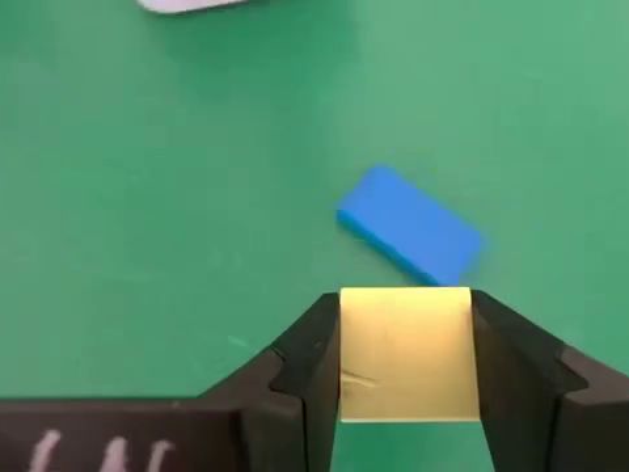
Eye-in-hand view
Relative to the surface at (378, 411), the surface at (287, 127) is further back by 12.3 centimetres.
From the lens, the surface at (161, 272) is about 19.7 centimetres away.
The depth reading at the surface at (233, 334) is 18.5 centimetres.
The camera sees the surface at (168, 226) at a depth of 20.4 centimetres.
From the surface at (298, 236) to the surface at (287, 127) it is 5.7 centimetres.
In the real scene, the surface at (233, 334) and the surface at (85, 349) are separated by 6.4 centimetres, point to point.
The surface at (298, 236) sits 19.4 centimetres from the camera.
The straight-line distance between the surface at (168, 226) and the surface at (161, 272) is 2.2 centimetres.
